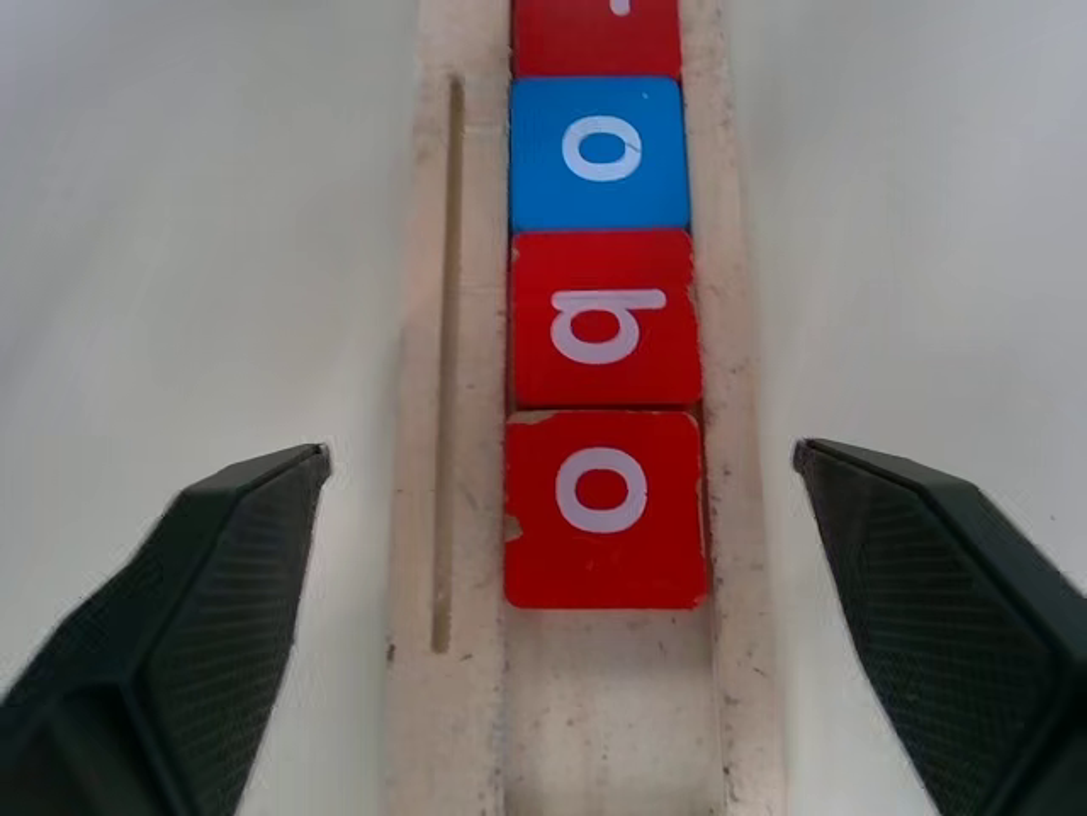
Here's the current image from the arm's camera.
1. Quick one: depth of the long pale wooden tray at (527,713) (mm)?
About 105 mm from the camera.
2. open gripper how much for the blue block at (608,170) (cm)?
About 3.0 cm, judging by the image.
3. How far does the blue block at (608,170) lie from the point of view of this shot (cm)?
The camera is 11.5 cm from the blue block at (608,170).
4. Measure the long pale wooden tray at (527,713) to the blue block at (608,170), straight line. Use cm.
Best guess: 9.0 cm.
